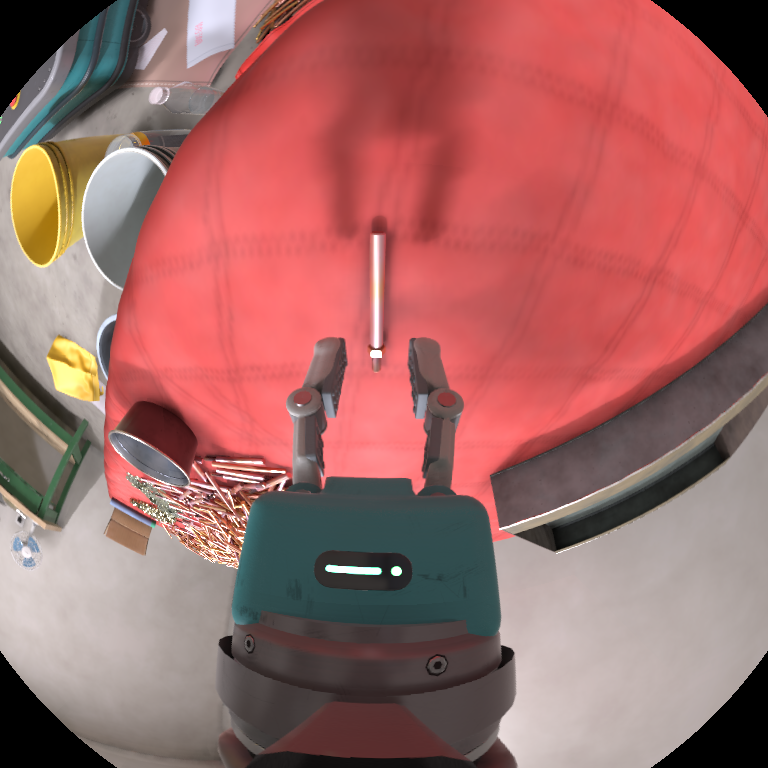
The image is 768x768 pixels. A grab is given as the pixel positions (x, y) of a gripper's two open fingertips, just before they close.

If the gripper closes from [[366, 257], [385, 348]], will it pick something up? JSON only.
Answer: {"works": false, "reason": "too_narrow"}

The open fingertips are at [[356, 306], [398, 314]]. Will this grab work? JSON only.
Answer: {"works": true}

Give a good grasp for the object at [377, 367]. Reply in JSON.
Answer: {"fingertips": [[344, 305], [411, 312]]}

